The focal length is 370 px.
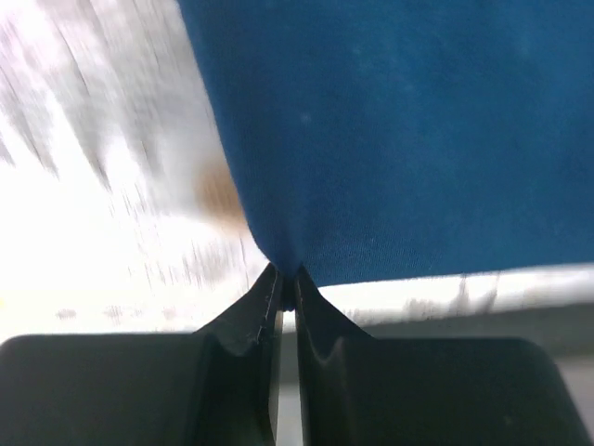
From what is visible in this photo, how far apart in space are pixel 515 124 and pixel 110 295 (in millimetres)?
218

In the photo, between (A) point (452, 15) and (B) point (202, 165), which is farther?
(B) point (202, 165)

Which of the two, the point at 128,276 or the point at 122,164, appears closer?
the point at 122,164

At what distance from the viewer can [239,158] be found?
112 mm

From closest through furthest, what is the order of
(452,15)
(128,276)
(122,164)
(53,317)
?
(452,15), (122,164), (128,276), (53,317)

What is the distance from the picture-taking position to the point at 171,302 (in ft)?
0.74

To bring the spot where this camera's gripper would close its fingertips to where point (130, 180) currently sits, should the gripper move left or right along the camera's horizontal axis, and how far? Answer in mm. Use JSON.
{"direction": "left", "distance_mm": 65}

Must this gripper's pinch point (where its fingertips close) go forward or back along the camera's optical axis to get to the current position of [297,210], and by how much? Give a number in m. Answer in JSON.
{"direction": "back", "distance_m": 0.027}

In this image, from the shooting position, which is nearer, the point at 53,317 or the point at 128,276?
the point at 128,276

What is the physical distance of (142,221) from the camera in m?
0.17

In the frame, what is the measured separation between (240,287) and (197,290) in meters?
0.03

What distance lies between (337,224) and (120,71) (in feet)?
0.29

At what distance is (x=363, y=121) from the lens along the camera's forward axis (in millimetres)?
107

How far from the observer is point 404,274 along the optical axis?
14.0cm

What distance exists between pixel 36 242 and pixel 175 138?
0.10 meters

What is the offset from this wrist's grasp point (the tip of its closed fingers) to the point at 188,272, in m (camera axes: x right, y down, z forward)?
(-0.055, 0.008, 0.053)

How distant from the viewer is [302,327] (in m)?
0.08

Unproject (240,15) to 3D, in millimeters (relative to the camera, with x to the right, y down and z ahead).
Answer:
(-12, -52, 89)

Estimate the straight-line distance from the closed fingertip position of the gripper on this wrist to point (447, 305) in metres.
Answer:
0.08

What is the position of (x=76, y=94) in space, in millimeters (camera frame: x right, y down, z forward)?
(-72, -45, 122)

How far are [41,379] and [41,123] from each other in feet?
0.43

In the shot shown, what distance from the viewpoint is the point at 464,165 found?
11.7 centimetres

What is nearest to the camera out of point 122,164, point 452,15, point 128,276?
point 452,15

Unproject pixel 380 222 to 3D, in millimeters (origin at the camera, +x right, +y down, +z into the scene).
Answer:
(32, -1, 126)

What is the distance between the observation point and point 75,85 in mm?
120

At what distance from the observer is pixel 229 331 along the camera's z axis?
3.06 inches

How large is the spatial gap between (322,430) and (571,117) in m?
0.12
